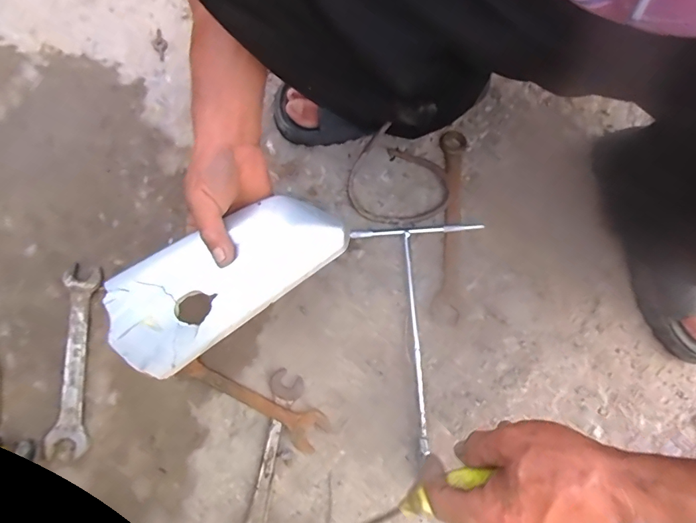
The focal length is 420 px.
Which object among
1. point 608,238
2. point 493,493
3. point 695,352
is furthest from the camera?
point 608,238

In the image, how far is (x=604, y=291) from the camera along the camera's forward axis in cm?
51.1

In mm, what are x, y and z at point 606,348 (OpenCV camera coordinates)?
(303, 102, 498)

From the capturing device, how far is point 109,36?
1.948 ft

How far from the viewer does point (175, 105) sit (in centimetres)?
56.5

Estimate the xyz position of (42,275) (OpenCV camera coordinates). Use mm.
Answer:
(-369, 17, 512)

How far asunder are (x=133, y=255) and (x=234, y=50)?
286 mm

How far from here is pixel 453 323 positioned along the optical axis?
0.502 meters

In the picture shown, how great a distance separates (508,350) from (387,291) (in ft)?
0.515

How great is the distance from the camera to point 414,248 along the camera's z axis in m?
0.522

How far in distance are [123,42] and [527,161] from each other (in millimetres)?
576

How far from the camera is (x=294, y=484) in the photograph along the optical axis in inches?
17.97

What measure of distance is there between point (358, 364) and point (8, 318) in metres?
0.414

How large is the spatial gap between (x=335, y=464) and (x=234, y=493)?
4.41 inches

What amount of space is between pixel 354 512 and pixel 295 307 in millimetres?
229

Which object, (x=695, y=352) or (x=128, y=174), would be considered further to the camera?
(x=128, y=174)

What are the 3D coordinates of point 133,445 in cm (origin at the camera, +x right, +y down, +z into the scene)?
(-23.8, 20.3, 46.9)

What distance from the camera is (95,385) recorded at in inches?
18.91

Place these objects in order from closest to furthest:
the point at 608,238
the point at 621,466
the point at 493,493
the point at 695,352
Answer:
1. the point at 621,466
2. the point at 493,493
3. the point at 695,352
4. the point at 608,238

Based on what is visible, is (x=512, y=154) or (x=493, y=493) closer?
(x=493, y=493)

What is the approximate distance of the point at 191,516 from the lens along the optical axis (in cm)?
44.9

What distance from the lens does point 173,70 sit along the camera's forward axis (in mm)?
580

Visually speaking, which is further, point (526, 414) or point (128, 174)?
point (128, 174)
